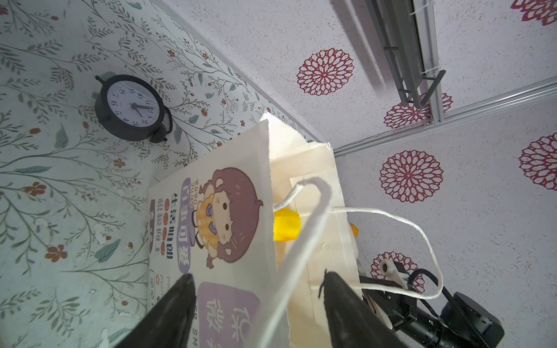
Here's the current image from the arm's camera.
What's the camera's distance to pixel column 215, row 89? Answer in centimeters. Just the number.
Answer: 48.1
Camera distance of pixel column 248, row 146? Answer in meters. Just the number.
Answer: 0.153
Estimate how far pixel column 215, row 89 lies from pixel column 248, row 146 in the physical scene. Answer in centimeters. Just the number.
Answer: 38.6
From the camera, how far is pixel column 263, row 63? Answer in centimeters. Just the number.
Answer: 58.4
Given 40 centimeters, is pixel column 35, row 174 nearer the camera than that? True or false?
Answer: True.
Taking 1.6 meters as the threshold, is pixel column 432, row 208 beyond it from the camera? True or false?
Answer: False.
